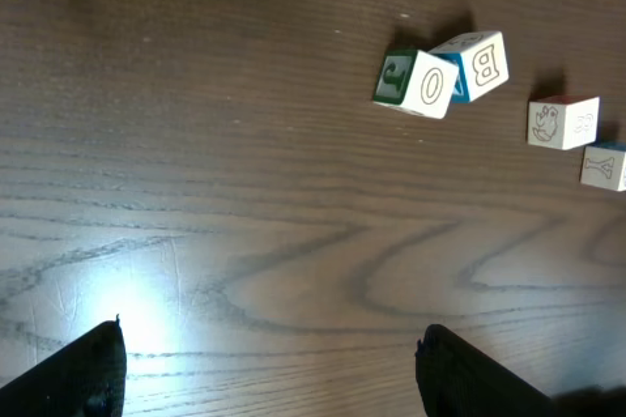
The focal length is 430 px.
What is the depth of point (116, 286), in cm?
22.3
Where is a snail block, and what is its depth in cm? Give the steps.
Position in the image: (616, 162)
Edges: (612, 190), (619, 143)
Size in the image = sqrt((619 - 612)**2 + (190 - 143)**2) = 48 px
True size ~ 3.5 cm
Distance from the camera = focal length * true size / size in the image = 430 * 3.5 / 48 = 31.4 cm
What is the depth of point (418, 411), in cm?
34.0
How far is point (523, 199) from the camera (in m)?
0.319
